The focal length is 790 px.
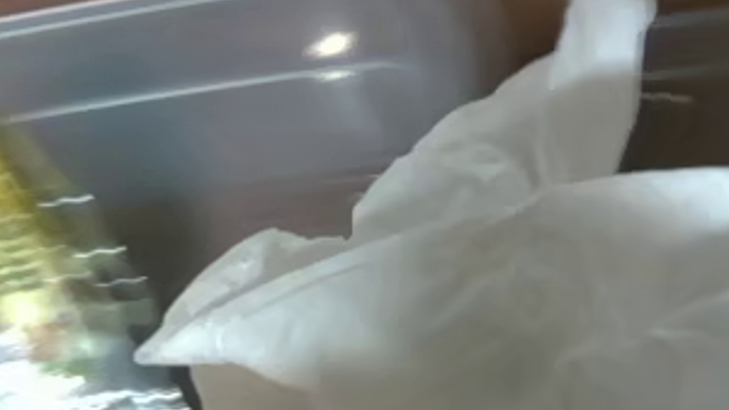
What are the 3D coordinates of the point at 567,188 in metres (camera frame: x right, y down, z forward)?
(0.028, -0.002, 0.109)

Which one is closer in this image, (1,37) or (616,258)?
(616,258)

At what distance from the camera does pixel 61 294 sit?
8.33 inches

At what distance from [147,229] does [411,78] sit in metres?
0.114

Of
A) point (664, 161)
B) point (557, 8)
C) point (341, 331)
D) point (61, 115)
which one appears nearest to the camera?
point (341, 331)

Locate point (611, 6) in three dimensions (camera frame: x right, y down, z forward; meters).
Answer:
(0.038, -0.030, 0.121)

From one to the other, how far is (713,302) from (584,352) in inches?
0.80

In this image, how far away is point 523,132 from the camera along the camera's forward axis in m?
0.109

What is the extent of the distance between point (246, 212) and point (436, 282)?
159 mm

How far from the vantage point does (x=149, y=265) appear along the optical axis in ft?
0.839

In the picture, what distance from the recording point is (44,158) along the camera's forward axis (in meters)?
0.222

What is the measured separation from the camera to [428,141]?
4.23 inches

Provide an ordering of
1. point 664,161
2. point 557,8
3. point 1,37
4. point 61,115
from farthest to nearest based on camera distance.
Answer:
point 557,8 > point 664,161 > point 61,115 > point 1,37

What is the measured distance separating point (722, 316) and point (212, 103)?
13.4 centimetres

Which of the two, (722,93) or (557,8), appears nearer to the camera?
(722,93)

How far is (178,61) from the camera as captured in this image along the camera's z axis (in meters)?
0.186

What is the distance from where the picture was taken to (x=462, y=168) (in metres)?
0.107

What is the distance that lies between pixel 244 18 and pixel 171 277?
0.107m

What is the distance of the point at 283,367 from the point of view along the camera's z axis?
9.8cm

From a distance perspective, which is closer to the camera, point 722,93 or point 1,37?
point 1,37

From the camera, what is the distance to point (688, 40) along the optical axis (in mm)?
242

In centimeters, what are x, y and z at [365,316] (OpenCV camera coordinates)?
(0.0, 1.4, 9.9)

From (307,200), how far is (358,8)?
0.091 meters
